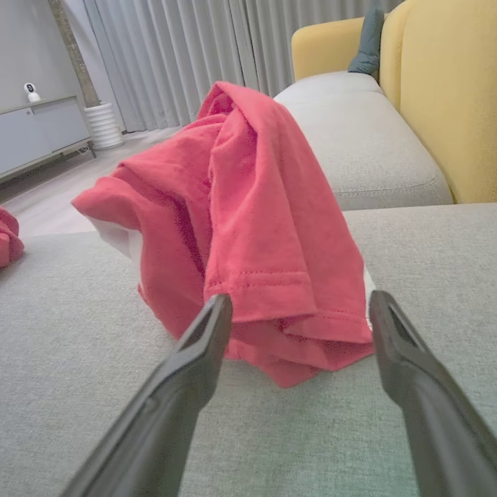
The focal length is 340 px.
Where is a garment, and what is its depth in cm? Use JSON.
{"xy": [214, 206], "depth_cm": 15.1}
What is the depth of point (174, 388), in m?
0.075
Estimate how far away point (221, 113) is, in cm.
19.7
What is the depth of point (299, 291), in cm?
14.0
